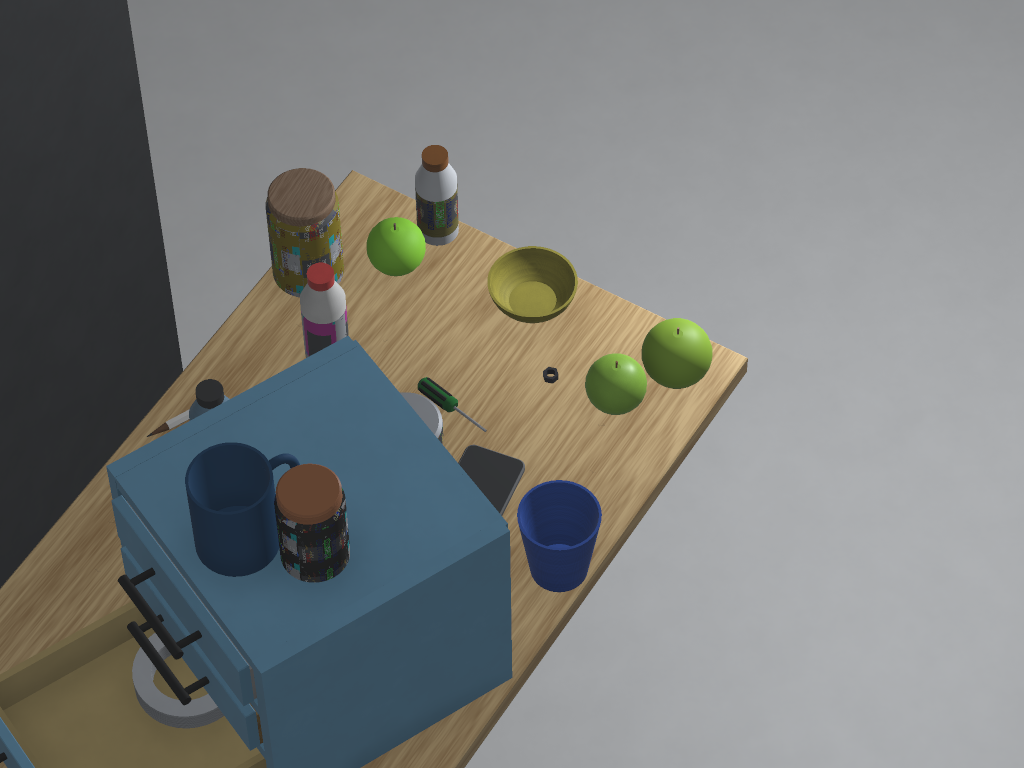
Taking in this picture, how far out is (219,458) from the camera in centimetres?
310.9

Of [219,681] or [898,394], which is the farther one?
[898,394]

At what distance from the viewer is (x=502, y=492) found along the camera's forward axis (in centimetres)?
351.4

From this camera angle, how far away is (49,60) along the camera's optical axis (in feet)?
12.221

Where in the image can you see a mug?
(234,507)

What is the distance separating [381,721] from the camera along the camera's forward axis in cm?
327.8

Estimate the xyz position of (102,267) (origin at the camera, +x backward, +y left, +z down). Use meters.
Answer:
(-4.070, 0.517, -0.147)

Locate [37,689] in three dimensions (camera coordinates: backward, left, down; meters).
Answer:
(-3.354, 0.493, 0.318)

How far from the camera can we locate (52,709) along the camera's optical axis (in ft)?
10.967

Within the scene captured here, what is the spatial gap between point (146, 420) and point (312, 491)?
1.904ft

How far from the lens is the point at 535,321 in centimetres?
363.1

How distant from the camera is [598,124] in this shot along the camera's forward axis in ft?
16.088

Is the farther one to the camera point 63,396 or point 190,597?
point 63,396

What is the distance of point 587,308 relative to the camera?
12.056ft

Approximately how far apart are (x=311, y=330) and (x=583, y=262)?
122.4 cm

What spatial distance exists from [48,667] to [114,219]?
0.864 meters

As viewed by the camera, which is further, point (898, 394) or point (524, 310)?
point (898, 394)

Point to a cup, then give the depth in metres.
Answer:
(559,533), 3.467 metres

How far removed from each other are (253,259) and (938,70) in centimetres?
110.0
